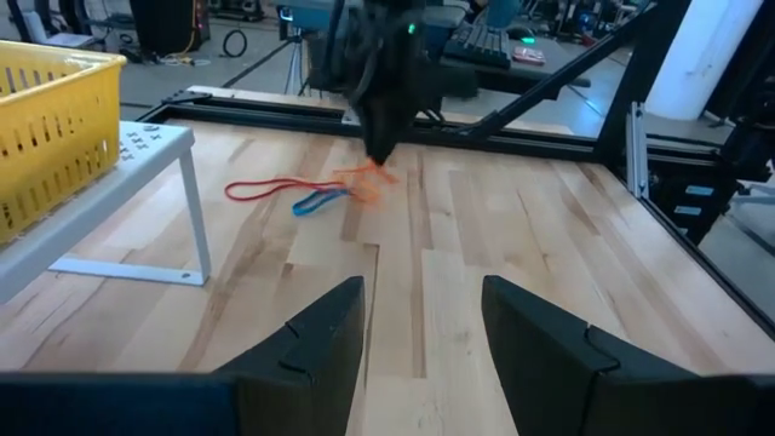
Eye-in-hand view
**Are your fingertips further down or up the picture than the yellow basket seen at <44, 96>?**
Down

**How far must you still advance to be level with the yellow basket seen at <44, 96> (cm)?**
7.0 cm

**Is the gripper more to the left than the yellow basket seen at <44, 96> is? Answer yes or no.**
No

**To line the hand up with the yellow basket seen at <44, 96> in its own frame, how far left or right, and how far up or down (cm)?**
15.2 cm left and 4.9 cm up

